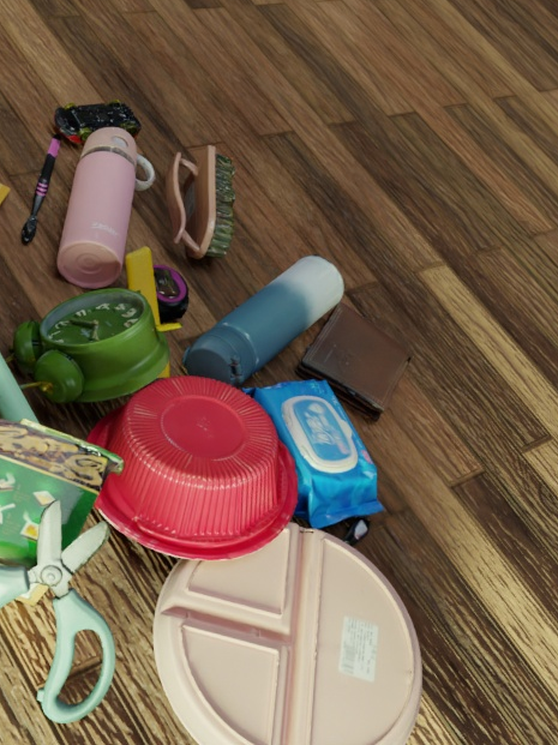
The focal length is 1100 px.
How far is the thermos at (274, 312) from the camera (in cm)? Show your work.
Edge pixels: (201, 376), (336, 267)
Real size across the view ≈ 17.7 cm
Size in the image = √((336 - 201)² + (376 - 267)²) = 174 px
Distance from the camera = focal length · real size / size in the image = 1100 · 17.7 / 174 = 111.9 cm
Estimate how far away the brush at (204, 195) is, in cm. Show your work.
Edge pixels: (199, 148), (202, 260)
Real size across the view ≈ 12.3 cm
Size in the image = √((202 - 199)² + (260 - 148)²) = 112 px
Distance from the camera = focal length · real size / size in the image = 1100 · 12.3 / 112 = 120.8 cm
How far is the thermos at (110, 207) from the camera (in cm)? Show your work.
Edge pixels: (126, 131), (79, 287)
Real size across the view ≈ 17.1 cm
Size in the image = √((126 - 79)² + (287 - 131)²) = 163 px
Distance from the camera = focal length · real size / size in the image = 1100 · 17.1 / 163 = 115.4 cm
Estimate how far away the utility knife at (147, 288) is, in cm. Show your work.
Edge pixels: (129, 252), (169, 375)
Real size across the view ≈ 12.5 cm
Size in the image = √((169 - 129)² + (375 - 252)²) = 129 px
Distance from the camera = focal length · real size / size in the image = 1100 · 12.5 / 129 = 106.6 cm
